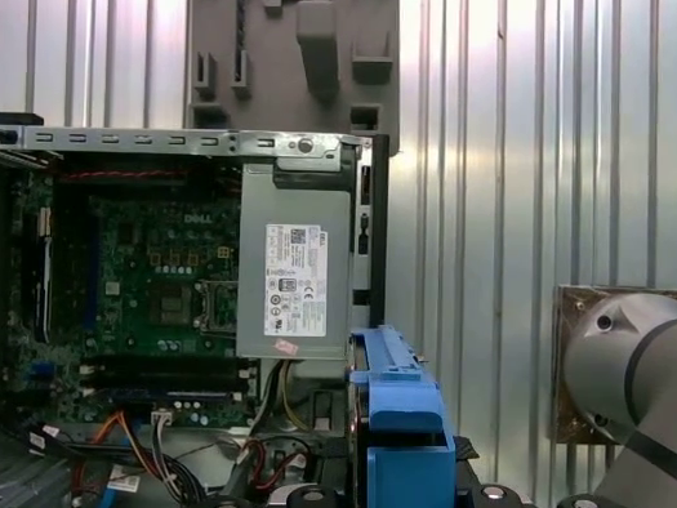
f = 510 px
Question: how about the point at x=119, y=148, is it farther than 20 cm from the camera
Return a boolean.
Answer: True

Question: Give me the range from the camera to the point at x=494, y=14. I need it in cm. A rough figure will do.
Answer: 52 cm

Question: Tell me how far it is between the point at x=586, y=464 and the point at x=494, y=14. I need it in cm. A rough figure will do.
Answer: 47 cm

Question: How far apart, point to point, are the point at x=151, y=455 and the point at x=222, y=368 (cm)? A rough figure will do.
Answer: 10 cm

Question: Checking: how far is the point at x=259, y=243 from my camera right now (cm)? A rough figure will do.
Answer: 36 cm

Question: Range to the point at x=222, y=368 (cm)? A rough figure will do.
Answer: 49 cm

Question: How far is it from the point at x=259, y=243 over to the point at x=119, y=148 (cm)? A rough figure will do.
Answer: 11 cm

